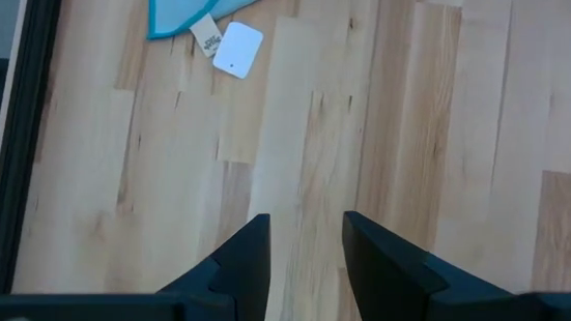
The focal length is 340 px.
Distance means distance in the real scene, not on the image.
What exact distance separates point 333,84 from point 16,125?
1.023ft

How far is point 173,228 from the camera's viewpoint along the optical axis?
1.045 ft

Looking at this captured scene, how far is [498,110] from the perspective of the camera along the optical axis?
318 mm

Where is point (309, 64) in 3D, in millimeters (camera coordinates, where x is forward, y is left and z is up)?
(328, -23, 92)

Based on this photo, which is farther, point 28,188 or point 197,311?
point 28,188

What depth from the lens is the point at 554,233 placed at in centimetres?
30.6

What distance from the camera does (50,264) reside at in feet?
1.049

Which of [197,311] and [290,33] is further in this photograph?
[290,33]

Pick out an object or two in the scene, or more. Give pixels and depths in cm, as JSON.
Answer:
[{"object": "black frame rail", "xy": [10, 135], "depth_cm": 31.6}]

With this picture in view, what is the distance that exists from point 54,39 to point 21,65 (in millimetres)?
42

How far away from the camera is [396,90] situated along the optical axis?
12.71 inches

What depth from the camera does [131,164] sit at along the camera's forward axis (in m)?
0.326

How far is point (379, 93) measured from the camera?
1.060ft

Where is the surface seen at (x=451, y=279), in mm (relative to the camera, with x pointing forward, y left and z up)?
(64, -31, -22)

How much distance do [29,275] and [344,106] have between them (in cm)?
35.3

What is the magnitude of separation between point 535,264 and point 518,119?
132 mm

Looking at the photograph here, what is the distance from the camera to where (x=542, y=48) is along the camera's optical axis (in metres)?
0.321
